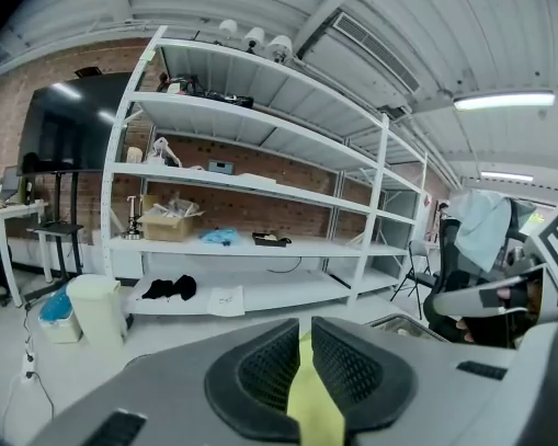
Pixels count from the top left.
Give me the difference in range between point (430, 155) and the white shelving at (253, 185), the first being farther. approximately 4.4ft
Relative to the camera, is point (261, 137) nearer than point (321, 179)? yes
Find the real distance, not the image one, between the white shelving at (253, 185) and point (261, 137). approximately 1.9ft
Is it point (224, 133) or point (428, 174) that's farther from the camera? point (428, 174)
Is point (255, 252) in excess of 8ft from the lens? no
